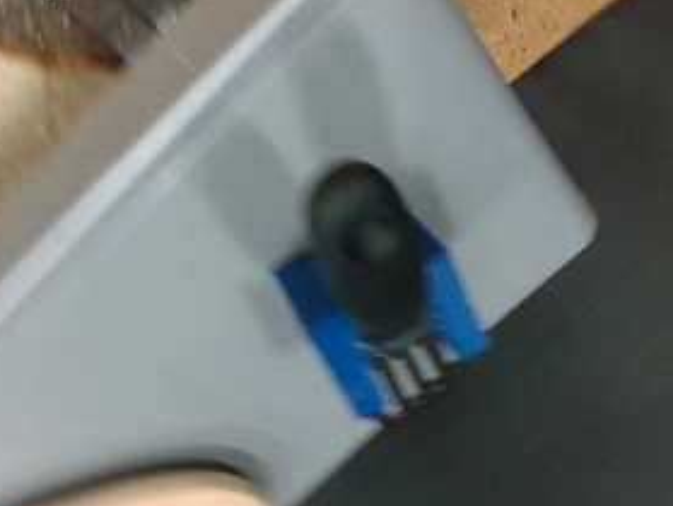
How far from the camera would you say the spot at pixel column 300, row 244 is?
Around 244 millimeters.
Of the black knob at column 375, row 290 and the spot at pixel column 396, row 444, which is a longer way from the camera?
That would be the spot at pixel column 396, row 444.
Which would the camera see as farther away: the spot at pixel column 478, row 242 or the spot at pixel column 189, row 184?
The spot at pixel column 478, row 242, I'd say.
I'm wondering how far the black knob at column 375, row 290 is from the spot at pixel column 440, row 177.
The distance is about 89 millimeters.
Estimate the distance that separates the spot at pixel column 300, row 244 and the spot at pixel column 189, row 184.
Around 48 millimeters, point to point.
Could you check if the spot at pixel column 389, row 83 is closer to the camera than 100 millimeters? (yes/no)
no
